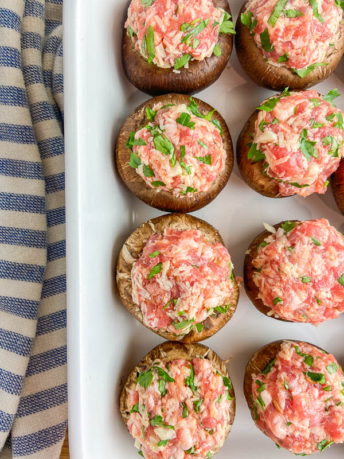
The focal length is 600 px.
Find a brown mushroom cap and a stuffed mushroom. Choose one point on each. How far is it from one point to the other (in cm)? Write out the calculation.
Brown mushroom cap: at (135, 253), depth ≈ 25.9 cm
Stuffed mushroom: at (177, 277), depth ≈ 24.0 cm
Difference in the image plane ≈ 2.0 cm
Depth difference = 25.9 - 24.0 = 1.9 cm
Distance = √(difference in the image plane² + depth difference²) = √(2.0² + 1.9²) = 2.8 cm
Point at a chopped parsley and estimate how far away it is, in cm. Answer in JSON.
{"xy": [150, 44], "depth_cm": 24.5}
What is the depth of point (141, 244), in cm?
26.1
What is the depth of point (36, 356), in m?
0.277
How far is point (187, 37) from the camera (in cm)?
24.1
